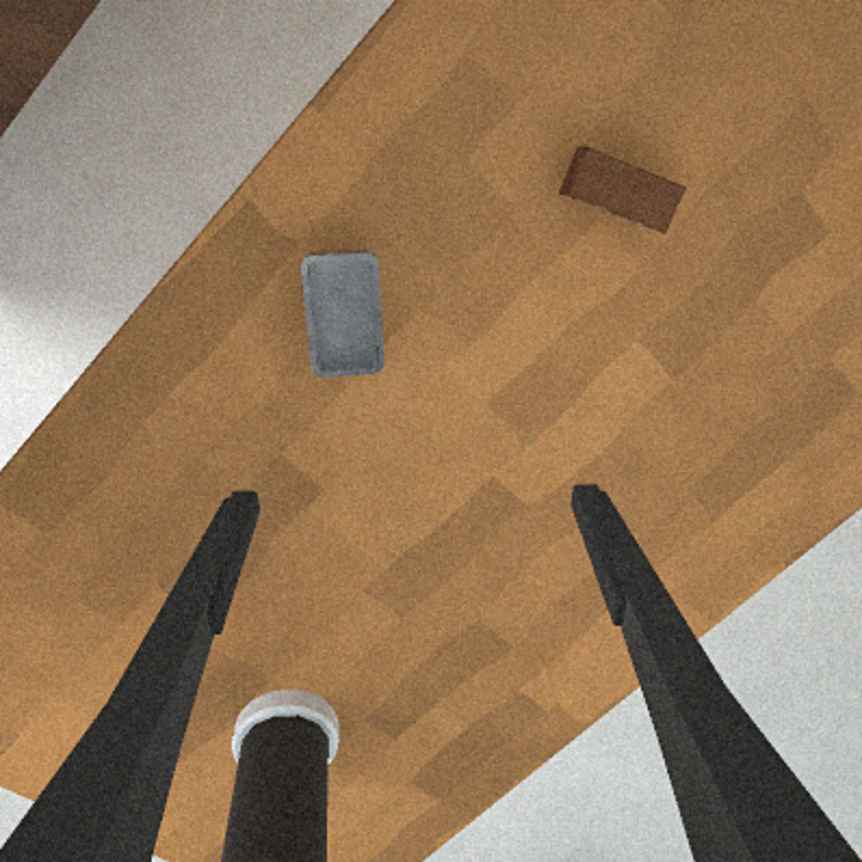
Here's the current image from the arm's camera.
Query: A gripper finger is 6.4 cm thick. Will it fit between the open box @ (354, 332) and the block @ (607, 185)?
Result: yes
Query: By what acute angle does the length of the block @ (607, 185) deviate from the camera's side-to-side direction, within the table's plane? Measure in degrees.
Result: 20
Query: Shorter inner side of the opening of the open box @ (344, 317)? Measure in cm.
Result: 4.1
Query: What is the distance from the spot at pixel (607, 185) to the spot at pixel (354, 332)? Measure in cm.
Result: 18.9
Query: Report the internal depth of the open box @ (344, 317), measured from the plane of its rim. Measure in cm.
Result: 1.6
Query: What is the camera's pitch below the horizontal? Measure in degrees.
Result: 65
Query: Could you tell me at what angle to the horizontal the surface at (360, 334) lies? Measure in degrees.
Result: 0
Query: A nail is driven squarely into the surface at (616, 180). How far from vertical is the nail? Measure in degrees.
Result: 0
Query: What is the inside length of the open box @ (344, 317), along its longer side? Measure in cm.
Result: 7.3
